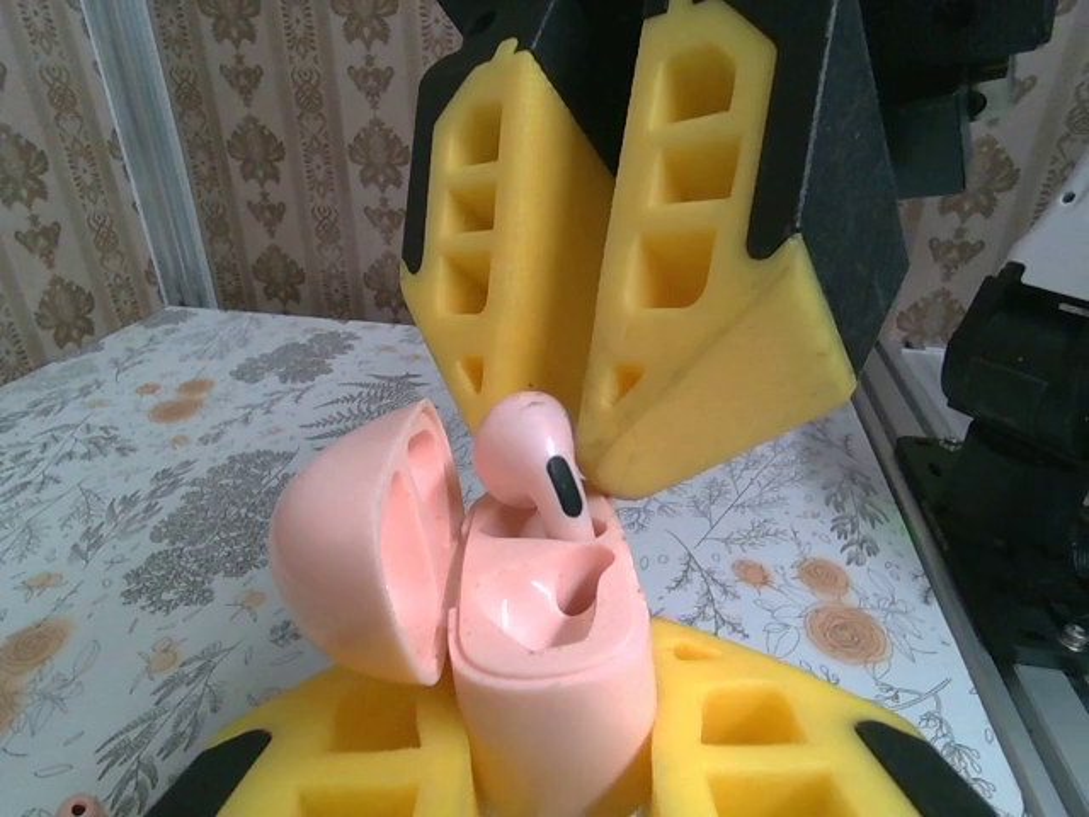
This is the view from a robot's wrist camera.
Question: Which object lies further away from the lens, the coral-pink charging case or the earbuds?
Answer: earbuds

